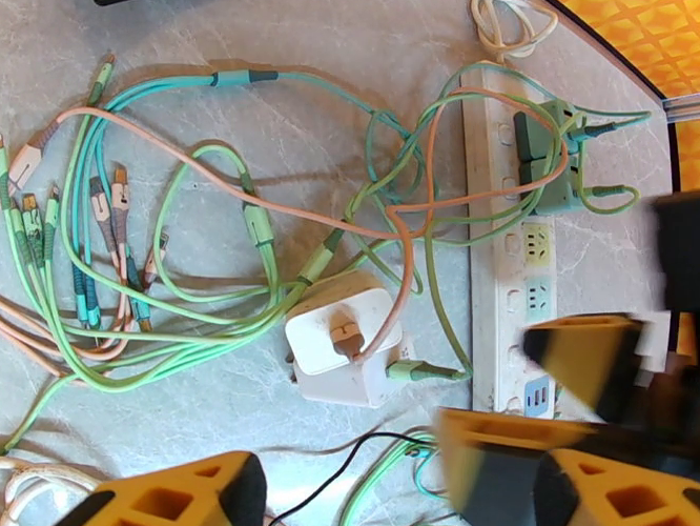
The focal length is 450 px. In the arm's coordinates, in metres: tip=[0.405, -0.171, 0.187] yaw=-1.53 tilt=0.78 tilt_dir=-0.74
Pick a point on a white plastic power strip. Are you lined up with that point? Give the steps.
White plastic power strip: at (513, 266)
Where the gripper would land if it went straight down: (222, 348)
Gap right in the picture ≈ 0.208 m
Gap up in the picture ≈ 0.047 m
Picture right, in the arm's axes = (cos(yaw), sin(yaw)) = (cos(-1.53), sin(-1.53)) = (0.041, -0.999)
Picture up, in the arm's axes = (-sin(yaw), cos(yaw)) = (0.999, 0.041)
Move = gap right × picture right + gap up × picture up = 0.208 × (0.041, -0.999) + 0.047 × (0.999, 0.041) = (0.055, -0.206) m
Target = tip + move = (0.405, -0.171) + (0.055, -0.206) = (0.460, -0.377) m
Length of the move = √(0.055² + (-0.206)²) = 0.213 m
Lined up (within 0.02 m)? 0.213 ≥ 0.02, so no
